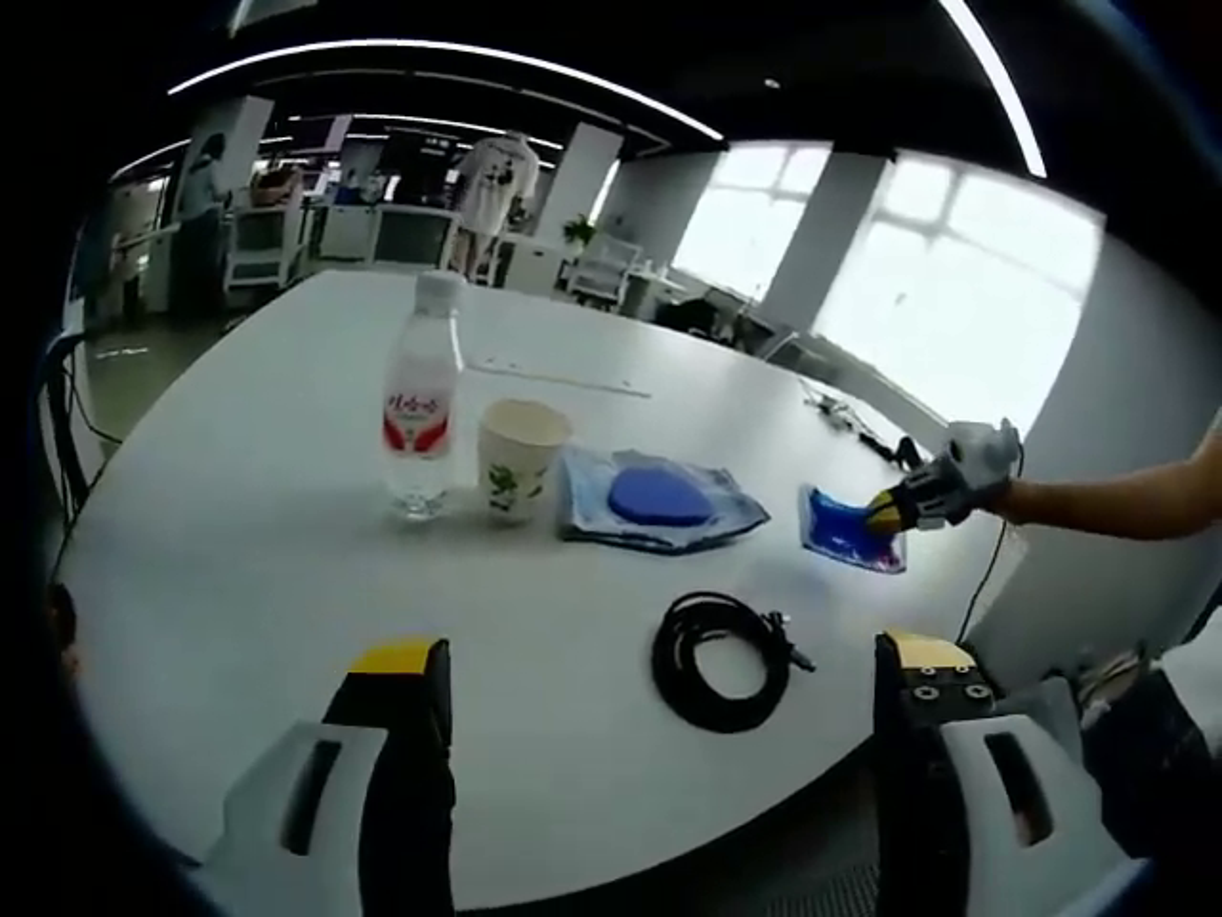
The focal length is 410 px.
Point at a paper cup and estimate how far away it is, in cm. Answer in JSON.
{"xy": [518, 459], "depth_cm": 26.9}
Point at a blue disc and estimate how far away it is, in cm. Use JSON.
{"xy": [659, 503], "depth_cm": 38.6}
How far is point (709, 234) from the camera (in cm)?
366.7
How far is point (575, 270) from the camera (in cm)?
292.2
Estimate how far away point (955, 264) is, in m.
1.734
